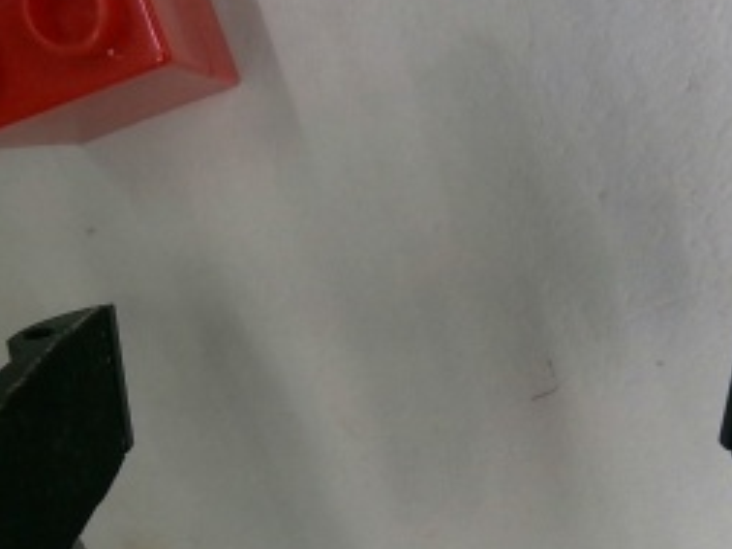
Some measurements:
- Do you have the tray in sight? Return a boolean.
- false
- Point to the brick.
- (39, 33)
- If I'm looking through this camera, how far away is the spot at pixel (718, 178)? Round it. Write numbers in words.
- eleven centimetres
